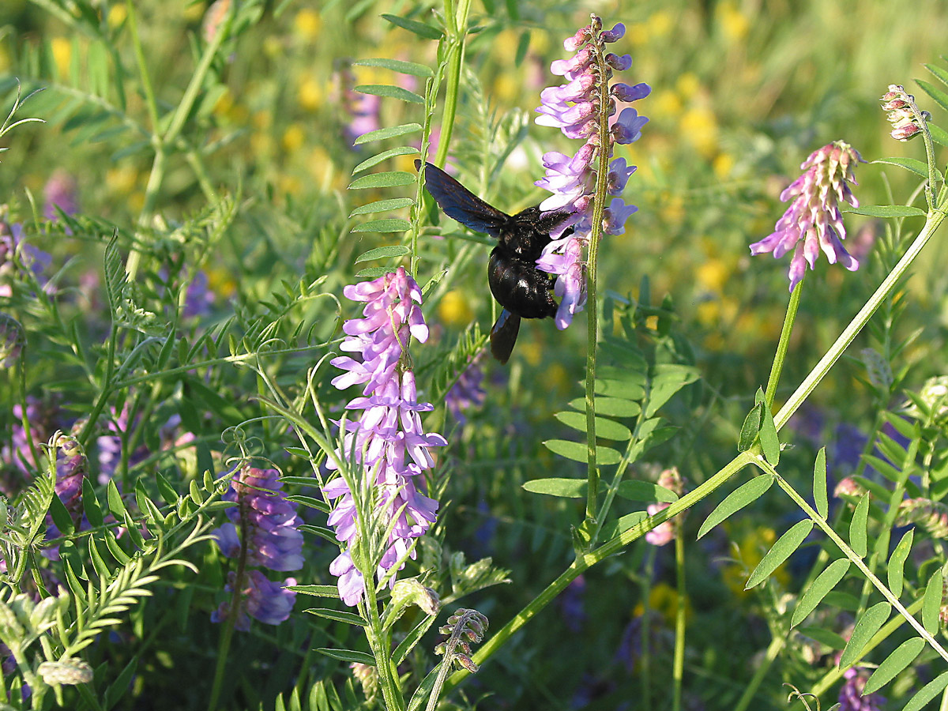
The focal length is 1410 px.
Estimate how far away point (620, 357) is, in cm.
33.7
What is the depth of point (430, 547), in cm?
28.0
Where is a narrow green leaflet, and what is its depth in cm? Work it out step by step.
Position in the image: (397, 66)
Edges: (352, 62), (433, 72)
Size in the image = sqrt((433 - 352)^2 + (72 - 62)^2) = 82 px
True size: about 1.7 cm
Depth = focal length * true size / size in the image = 1410 * 1.7 / 82 = 29.2 cm
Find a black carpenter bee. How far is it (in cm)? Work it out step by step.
Position in the image: (506, 255)
Edges: (436, 166), (536, 317)
Size in the image = sqrt((536 - 436)^2 + (317 - 166)^2) = 181 px
True size: about 3.6 cm
Depth = focal length * true size / size in the image = 1410 * 3.6 / 181 = 28.0 cm
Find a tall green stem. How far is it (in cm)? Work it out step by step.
Position in the image: (589, 302)
Edges: (589, 525), (601, 51)
Size in the image = sqrt((601 - 589)^2 + (525 - 51)^2) = 474 px
True size: about 9.1 cm
Depth = focal length * true size / size in the image = 1410 * 9.1 / 474 = 27.1 cm
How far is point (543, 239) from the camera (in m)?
0.28
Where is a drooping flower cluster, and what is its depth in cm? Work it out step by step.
Position in the image: (382, 426)
Edges: (356, 602), (388, 275)
Size in the image = sqrt((388 - 356)^2 + (602 - 275)^2) = 329 px
True size: about 5.9 cm
Depth = focal length * true size / size in the image = 1410 * 5.9 / 329 = 25.3 cm
